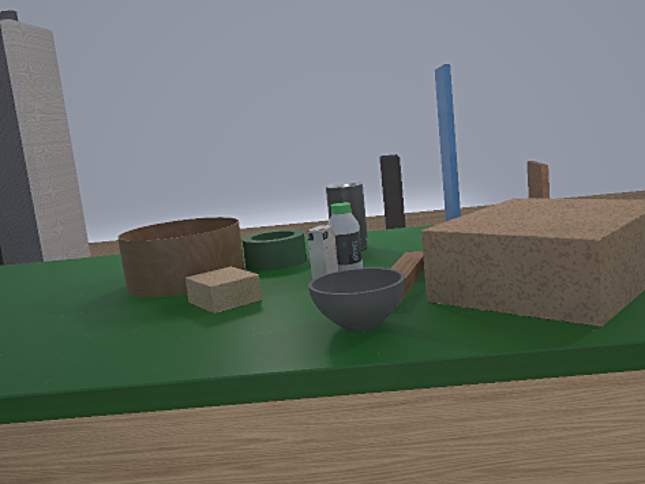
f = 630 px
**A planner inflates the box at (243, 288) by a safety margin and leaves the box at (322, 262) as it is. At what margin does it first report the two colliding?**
0.089 metres

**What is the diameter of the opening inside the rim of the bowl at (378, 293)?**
0.101 metres

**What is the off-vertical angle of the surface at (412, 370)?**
1°

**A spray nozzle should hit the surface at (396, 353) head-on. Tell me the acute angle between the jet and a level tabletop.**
90°

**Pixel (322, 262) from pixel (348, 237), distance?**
0.066 metres

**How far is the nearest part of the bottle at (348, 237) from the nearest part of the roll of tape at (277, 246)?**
0.083 metres

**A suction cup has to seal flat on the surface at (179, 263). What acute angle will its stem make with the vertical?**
89°

